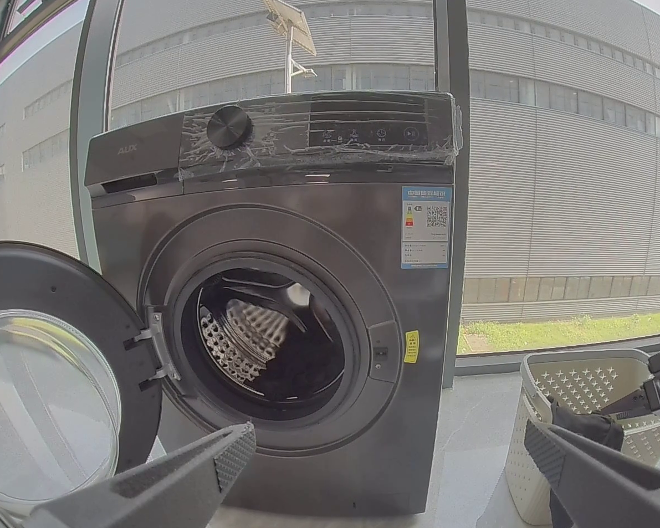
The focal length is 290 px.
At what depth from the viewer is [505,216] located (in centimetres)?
89.8

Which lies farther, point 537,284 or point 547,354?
point 537,284

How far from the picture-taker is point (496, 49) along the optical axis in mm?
773

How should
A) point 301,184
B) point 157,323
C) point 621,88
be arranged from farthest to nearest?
point 621,88, point 157,323, point 301,184

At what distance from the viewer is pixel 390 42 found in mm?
882

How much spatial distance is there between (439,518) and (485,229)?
899 mm

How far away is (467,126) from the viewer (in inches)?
30.60

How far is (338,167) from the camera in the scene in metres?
0.358

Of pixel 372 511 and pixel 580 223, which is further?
pixel 580 223

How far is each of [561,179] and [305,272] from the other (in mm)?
1032

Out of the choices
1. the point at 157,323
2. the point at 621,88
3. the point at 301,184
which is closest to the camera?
the point at 301,184

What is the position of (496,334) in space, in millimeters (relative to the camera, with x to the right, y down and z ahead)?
(670, 287, 1017)

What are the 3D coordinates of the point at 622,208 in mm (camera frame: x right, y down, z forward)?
(1196, -261, 811)

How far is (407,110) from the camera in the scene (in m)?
0.335

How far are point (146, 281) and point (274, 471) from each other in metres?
0.436

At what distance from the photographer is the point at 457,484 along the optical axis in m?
0.570

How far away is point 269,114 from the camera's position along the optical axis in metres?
0.362

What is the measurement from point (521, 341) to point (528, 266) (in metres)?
0.337

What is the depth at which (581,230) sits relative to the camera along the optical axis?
0.860 meters

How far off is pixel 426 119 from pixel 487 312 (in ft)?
2.997

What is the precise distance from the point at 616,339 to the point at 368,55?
1.693m

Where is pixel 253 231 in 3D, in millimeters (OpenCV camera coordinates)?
(-107, -46, 404)

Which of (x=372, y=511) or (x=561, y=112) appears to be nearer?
(x=372, y=511)
